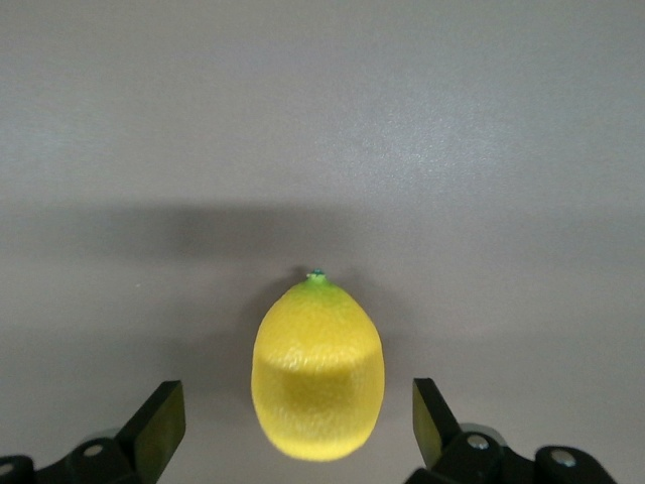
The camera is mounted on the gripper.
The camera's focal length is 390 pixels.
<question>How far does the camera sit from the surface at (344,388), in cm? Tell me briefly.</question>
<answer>Looking through the camera, the surface at (344,388) is about 15.4 centimetres away.</answer>
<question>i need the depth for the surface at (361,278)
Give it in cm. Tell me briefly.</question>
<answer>The depth of the surface at (361,278) is 18.2 centimetres.</answer>
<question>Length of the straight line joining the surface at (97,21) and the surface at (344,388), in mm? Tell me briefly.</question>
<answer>The surface at (97,21) and the surface at (344,388) are 184 millimetres apart.</answer>
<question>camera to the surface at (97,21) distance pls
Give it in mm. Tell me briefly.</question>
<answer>The z-distance from the camera to the surface at (97,21) is 164 millimetres.</answer>
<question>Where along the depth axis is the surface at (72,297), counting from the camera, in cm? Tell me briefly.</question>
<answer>The surface at (72,297) has a depth from the camera of 18.4 centimetres.</answer>
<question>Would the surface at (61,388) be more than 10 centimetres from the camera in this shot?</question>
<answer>Yep.</answer>
